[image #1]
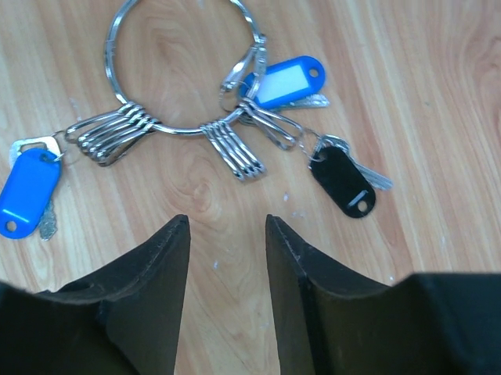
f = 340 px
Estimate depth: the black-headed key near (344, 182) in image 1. about 19.5 cm
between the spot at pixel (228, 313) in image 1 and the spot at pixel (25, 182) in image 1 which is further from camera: the spot at pixel (228, 313) in image 1
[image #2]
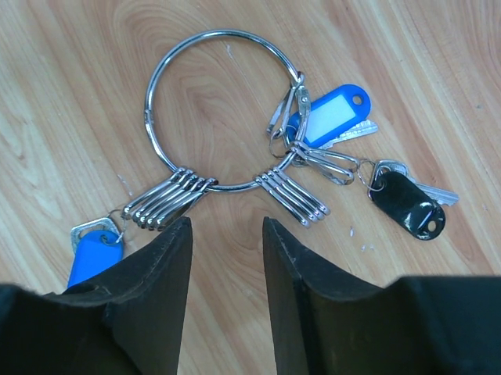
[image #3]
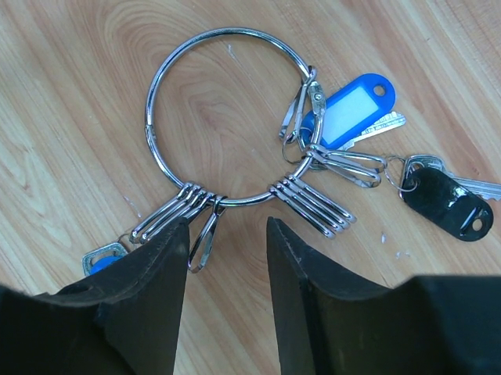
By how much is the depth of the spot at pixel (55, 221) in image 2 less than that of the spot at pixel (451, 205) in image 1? 5.2 cm
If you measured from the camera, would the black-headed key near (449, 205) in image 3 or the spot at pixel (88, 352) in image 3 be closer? the spot at pixel (88, 352) in image 3
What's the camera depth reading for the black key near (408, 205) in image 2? about 18.7 cm
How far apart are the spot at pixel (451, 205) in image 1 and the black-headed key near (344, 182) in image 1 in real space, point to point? about 7.4 cm
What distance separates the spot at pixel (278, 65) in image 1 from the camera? about 18.5 cm
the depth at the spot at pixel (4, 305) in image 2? about 3.2 cm
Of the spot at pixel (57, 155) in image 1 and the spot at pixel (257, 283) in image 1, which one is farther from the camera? the spot at pixel (257, 283) in image 1
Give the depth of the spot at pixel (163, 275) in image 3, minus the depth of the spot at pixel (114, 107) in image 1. -7.7 cm
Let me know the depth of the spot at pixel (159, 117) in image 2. about 16.9 cm
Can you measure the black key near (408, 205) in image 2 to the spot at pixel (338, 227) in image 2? about 4.0 cm
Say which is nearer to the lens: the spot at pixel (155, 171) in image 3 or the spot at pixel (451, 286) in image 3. the spot at pixel (451, 286) in image 3
